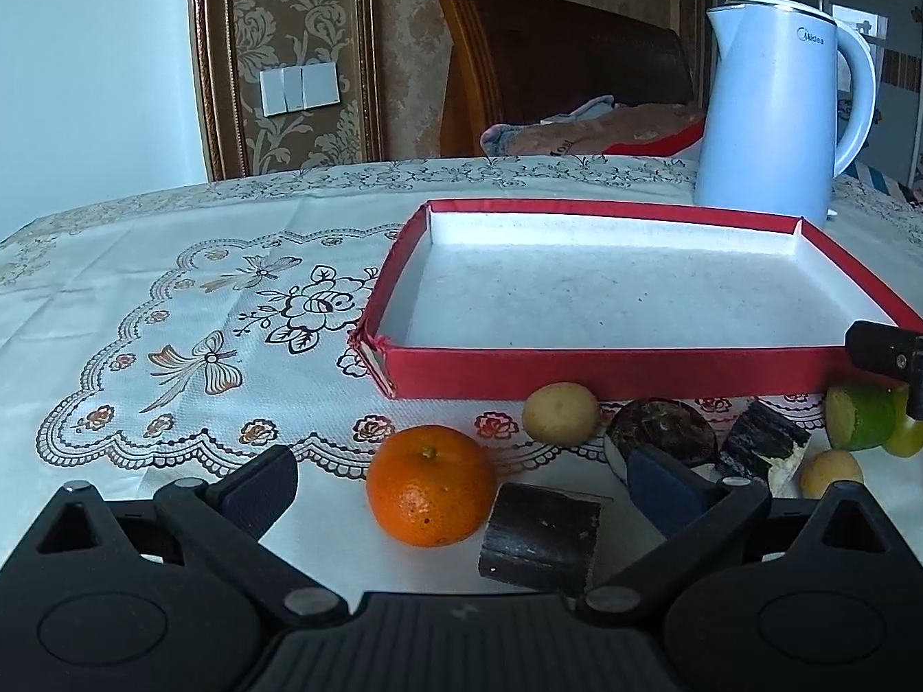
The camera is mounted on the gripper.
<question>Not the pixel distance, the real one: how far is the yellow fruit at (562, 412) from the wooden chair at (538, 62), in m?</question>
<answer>Somewhere around 1.375 m.</answer>
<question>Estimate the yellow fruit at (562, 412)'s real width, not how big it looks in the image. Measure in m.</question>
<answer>Looks like 0.031 m.</answer>
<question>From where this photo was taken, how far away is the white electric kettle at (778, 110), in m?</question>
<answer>Somewhere near 0.376 m.</answer>
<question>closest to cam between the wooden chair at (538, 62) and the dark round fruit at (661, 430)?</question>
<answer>The closer one is the dark round fruit.</answer>
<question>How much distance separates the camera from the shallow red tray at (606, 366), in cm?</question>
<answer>Approximately 21.2 cm.</answer>
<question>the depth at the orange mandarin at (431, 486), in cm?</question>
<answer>Roughly 15.3 cm.</answer>
